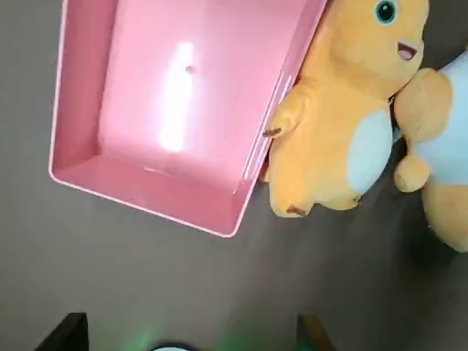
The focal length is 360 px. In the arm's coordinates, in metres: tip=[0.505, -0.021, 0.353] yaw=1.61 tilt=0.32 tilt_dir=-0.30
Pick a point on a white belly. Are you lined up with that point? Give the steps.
White belly: at (369, 153)
Spot straight below the gripper: (241, 132)
Gap right in the picture: about 0.133 m
Gap up in the picture: about 0.010 m (measured parallel to the ground, though from here the point appears below the landing spot)
Picture right, in the arm's axes = (cos(yaw), sin(yaw)) = (cos(1.61), sin(1.61)) = (-0.039, 0.999)
Picture up, in the arm's axes = (-sin(yaw), cos(yaw)) = (-0.999, -0.039)
Move = gap right * picture right + gap up * picture up = 0.133 * (-0.039, 0.999) + 0.010 * (-0.999, -0.039) = (-0.015, 0.132) m
New position = tip + move = (0.505, -0.021) + (-0.015, 0.132) = (0.490, 0.111) m
Length of the move = sqrt((-0.015)^2 + 0.132^2) = 0.133 m
Lined up (within 0.02 m)? 0.133 >= 0.02, so no
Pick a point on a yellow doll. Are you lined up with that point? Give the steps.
Yellow doll: at (331, 128)
Spot straight below the gripper: (241, 132)
Gap right in the picture: about 0.093 m
Gap up in the picture: about 0.033 m
Picture right, in the arm's axes = (cos(yaw), sin(yaw)) = (cos(1.61), sin(1.61)) = (-0.039, 0.999)
Picture up, in the arm's axes = (-sin(yaw), cos(yaw)) = (-0.999, -0.039)
Move = gap right * picture right + gap up * picture up = 0.093 * (-0.039, 0.999) + 0.033 * (-0.999, -0.039) = (-0.037, 0.092) m
New position = tip + move = (0.505, -0.021) + (-0.037, 0.092) = (0.468, 0.071) m
Length of the move = sqrt((-0.037)^2 + 0.092^2) = 0.099 m
Lined up (within 0.02 m)? 0.099 >= 0.02, so no
